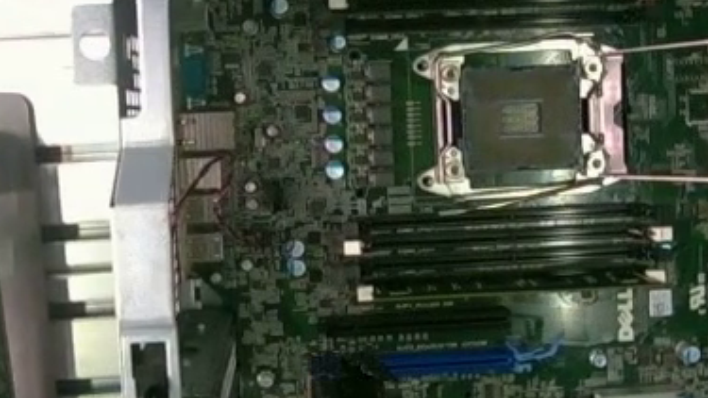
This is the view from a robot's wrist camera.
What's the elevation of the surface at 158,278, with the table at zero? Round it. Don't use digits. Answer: Seventeen centimetres
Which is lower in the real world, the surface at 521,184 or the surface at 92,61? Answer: The surface at 521,184
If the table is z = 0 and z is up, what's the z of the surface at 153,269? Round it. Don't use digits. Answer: Seventeen centimetres
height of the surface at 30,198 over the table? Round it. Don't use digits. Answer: Zero centimetres
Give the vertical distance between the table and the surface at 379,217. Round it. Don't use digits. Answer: Two centimetres
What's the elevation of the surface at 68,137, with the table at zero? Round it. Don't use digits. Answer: Zero centimetres
